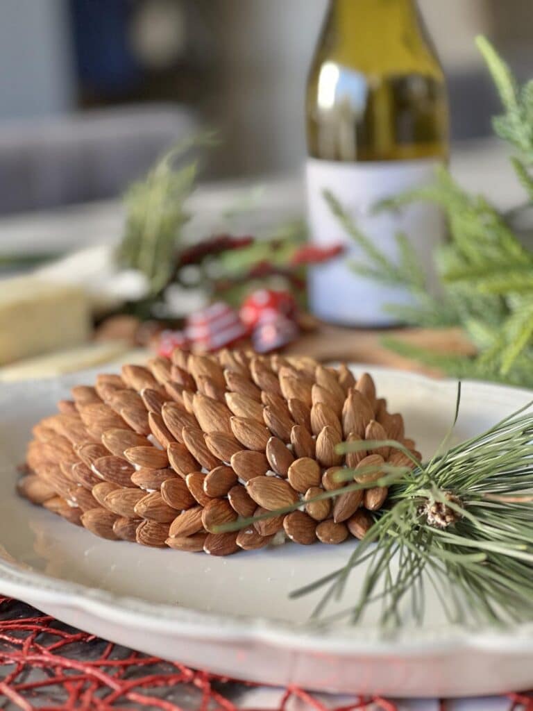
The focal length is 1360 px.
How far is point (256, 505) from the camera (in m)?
0.511
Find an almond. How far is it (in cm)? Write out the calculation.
Pixel: (271, 492)
Opposite edges: (246, 485), (298, 499)
Span in pixels = sqrt((298 - 246)^2 + (499 - 485)^2) = 54 px
Real span ≈ 2.0 cm
Depth = focal length * real span / span in pixels = 1360 * 2.0 / 54 = 50.4 cm
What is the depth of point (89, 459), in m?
0.527
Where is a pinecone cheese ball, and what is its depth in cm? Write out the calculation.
Pixel: (212, 452)
Opposite edges: (28, 461), (411, 441)
Span in pixels = sqrt((411 - 28)^2 + (461 - 441)^2) = 384 px
Real span ≈ 14.6 cm
Depth = focal length * real span / span in pixels = 1360 * 14.6 / 384 = 51.7 cm
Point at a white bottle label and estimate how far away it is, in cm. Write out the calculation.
Pixel: (381, 228)
Opposite edges: (347, 323), (384, 161)
Span in pixels = sqrt((384 - 347)^2 + (323 - 161)^2) = 166 px
Real span ≈ 10.2 cm
Depth = focal length * real span / span in pixels = 1360 * 10.2 / 166 = 83.6 cm
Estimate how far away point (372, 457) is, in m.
0.505
